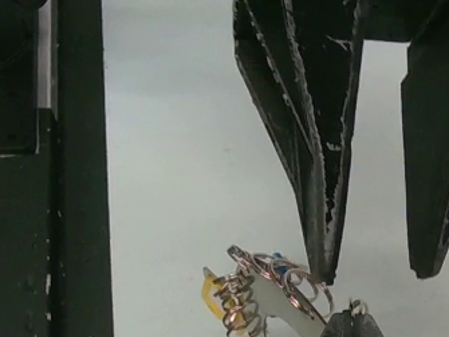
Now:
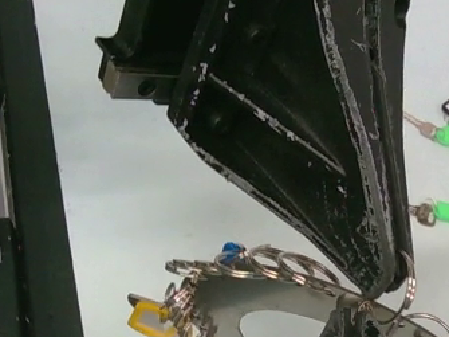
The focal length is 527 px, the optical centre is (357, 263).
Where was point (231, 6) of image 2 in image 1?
moved
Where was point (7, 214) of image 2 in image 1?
[49, 104]
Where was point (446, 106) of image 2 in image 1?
out of view
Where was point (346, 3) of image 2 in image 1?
moved
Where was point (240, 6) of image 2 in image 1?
moved
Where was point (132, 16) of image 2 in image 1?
moved
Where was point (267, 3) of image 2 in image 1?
out of view
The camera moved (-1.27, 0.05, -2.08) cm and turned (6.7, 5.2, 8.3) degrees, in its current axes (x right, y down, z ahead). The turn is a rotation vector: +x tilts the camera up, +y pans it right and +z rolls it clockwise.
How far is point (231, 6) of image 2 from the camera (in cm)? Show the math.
Same point in image 1: it moved, so can't triangulate
Depth ≈ 14.7 cm
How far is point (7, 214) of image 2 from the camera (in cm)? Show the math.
Same point in image 1: (49, 104)
Lens distortion: too large to triangulate
Depth ≈ 42.6 cm
